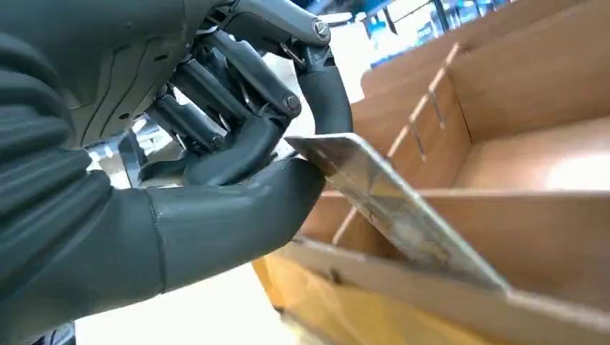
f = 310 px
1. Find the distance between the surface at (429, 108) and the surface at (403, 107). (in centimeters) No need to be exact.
Around 5 cm, point to point.
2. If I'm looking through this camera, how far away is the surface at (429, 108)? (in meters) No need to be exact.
Somewhere near 0.15 m.
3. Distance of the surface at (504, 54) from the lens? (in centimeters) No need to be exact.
Estimated at 15 cm.
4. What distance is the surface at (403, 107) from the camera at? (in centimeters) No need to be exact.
Roughly 20 cm from the viewpoint.
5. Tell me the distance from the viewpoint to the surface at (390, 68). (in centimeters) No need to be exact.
It's 21 cm away.
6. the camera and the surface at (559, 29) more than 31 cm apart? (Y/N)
N
